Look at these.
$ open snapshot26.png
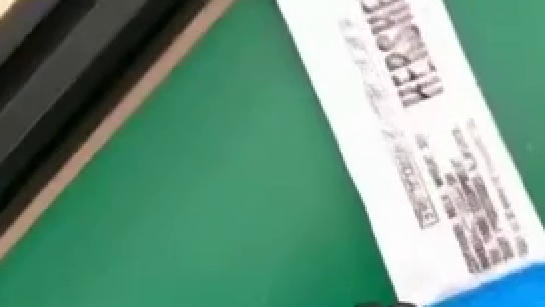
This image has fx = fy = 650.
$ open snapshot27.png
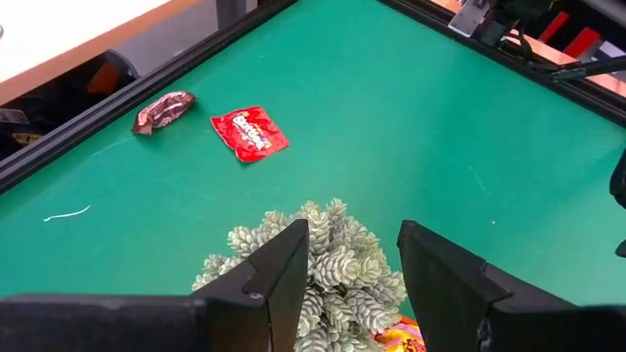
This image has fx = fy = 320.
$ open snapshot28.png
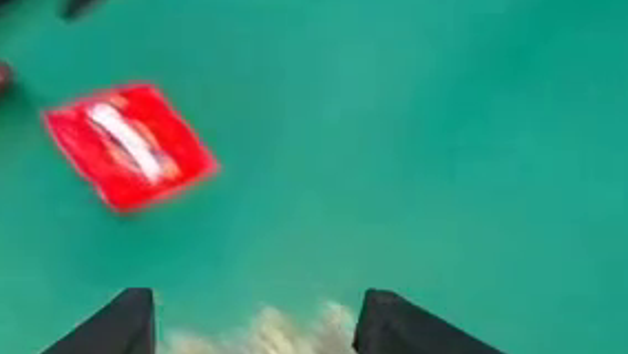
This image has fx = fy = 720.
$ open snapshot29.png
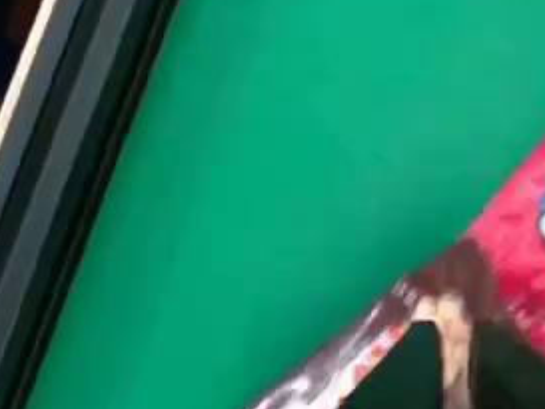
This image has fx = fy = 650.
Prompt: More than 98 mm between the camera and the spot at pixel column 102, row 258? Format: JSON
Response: {"answer": true}

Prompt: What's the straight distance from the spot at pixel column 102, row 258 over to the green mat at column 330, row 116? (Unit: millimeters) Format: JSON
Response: {"answer_mm": 71}

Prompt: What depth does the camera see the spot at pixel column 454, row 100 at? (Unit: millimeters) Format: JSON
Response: {"answer_mm": 163}

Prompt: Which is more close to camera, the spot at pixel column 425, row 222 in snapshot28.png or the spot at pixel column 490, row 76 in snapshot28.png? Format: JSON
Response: {"answer": "spot at pixel column 425, row 222 in snapshot28.png"}

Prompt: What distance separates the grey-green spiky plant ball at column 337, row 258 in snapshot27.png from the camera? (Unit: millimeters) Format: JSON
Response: {"answer_mm": 213}

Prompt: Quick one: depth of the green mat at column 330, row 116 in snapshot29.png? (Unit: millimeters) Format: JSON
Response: {"answer_mm": 170}

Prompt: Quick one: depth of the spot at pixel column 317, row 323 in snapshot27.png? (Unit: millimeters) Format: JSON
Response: {"answer_mm": 208}

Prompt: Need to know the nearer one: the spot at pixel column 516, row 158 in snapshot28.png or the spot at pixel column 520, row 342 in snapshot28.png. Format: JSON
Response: {"answer": "spot at pixel column 520, row 342 in snapshot28.png"}

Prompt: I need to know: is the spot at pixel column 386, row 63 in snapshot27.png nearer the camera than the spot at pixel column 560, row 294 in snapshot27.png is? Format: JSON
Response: {"answer": false}

